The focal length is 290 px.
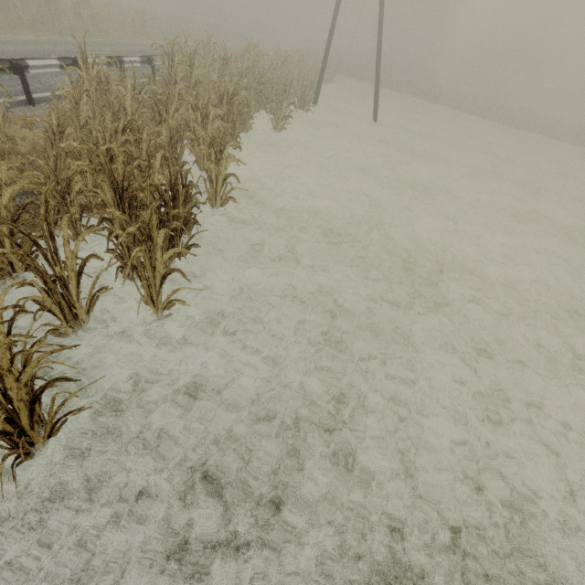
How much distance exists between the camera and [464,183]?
12867mm

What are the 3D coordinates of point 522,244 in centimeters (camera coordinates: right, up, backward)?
(710, 148, -903)

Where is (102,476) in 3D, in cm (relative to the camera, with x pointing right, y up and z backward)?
(-172, -167, -266)

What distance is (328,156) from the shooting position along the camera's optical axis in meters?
11.6

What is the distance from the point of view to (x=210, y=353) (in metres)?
3.85

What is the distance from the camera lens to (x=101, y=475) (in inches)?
105

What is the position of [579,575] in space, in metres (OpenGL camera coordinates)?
(2.82, -2.79, -2.88)

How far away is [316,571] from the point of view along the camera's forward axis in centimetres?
249

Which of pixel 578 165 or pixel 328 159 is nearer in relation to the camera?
pixel 328 159

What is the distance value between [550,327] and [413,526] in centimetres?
539

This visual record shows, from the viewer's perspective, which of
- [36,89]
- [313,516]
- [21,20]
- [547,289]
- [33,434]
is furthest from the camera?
[21,20]

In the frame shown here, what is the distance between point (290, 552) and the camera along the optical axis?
2547 millimetres

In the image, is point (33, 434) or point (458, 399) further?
point (458, 399)

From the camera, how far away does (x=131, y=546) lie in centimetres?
237

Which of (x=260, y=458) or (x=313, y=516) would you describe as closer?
(x=313, y=516)

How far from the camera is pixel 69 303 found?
325cm

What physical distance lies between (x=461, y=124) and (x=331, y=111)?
56.3 feet

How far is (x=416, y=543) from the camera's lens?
110 inches

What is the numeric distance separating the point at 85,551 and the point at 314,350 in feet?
9.89

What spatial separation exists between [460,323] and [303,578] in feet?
15.3

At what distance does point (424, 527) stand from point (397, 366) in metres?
1.94

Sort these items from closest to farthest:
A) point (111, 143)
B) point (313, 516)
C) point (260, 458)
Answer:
point (313, 516)
point (260, 458)
point (111, 143)
